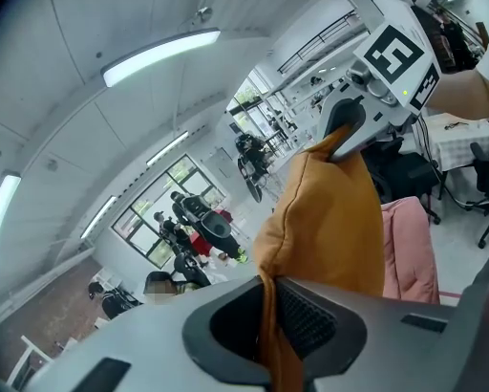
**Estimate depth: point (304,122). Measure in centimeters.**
250.7

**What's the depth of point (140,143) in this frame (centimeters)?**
280.0

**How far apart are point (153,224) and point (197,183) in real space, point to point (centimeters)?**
219.9

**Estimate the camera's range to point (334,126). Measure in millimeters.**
185

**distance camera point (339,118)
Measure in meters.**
0.180

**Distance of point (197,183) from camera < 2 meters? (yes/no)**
no

